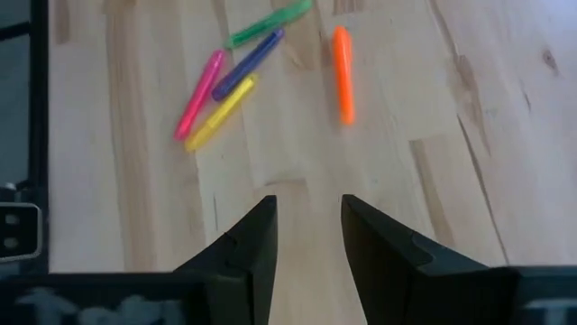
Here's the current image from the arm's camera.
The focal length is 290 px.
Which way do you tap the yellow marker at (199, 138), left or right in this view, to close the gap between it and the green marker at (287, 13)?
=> Right.
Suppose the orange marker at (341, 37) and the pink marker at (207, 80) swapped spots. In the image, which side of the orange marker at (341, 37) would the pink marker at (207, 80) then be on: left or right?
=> Right.
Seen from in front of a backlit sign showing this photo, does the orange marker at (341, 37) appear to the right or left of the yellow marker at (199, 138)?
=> Right.
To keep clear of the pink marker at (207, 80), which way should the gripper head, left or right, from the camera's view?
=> Right.
